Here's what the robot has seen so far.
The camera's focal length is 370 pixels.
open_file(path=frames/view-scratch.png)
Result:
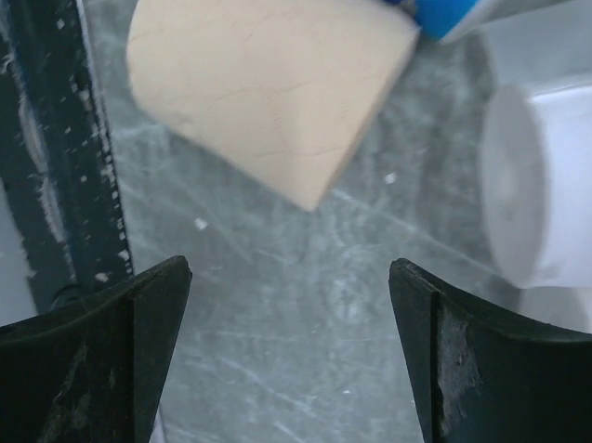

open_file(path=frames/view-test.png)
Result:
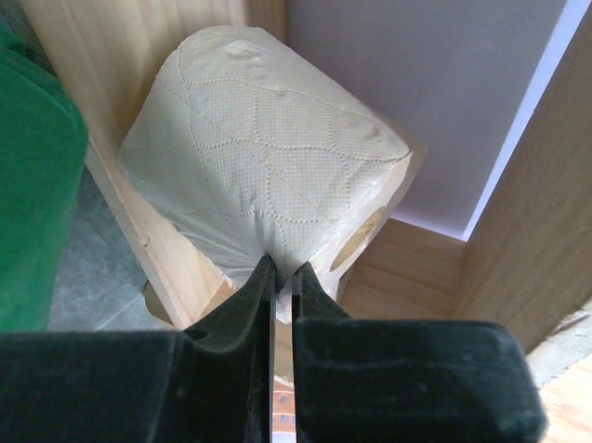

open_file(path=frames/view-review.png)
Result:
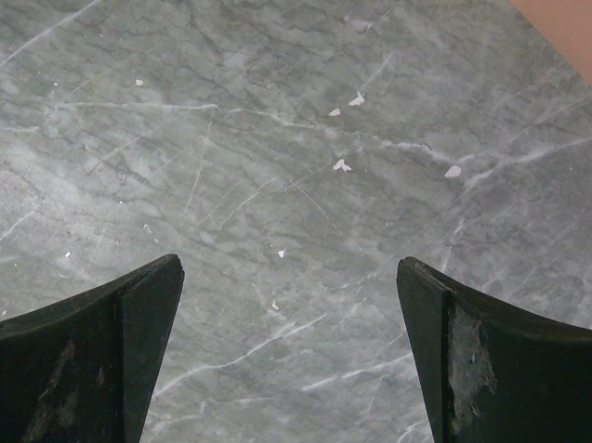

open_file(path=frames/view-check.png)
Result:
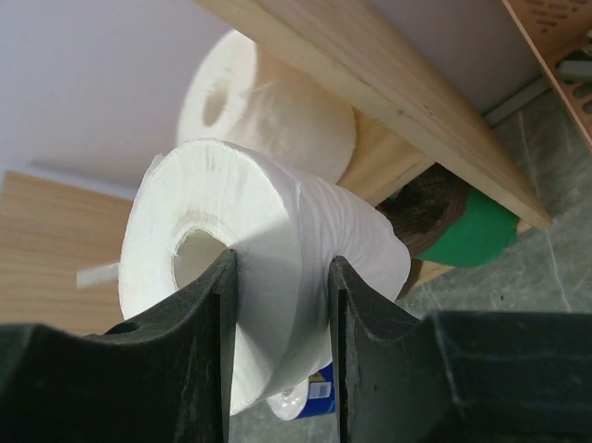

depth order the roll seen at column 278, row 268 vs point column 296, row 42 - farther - Point column 296, row 42.
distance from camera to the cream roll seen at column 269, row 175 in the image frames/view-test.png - 138mm.
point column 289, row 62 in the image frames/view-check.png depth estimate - 163mm.
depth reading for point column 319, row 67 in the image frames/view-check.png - 168mm.
